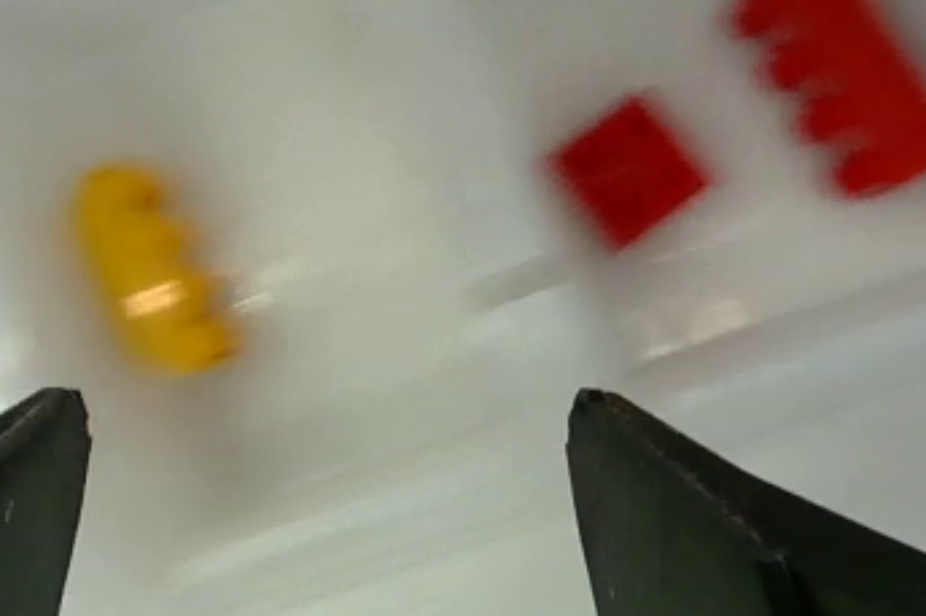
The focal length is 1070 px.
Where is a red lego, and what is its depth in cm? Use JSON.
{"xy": [865, 106], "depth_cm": 25.0}
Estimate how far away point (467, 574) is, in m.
0.295
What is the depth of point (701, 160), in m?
0.272
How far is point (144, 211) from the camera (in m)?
0.285
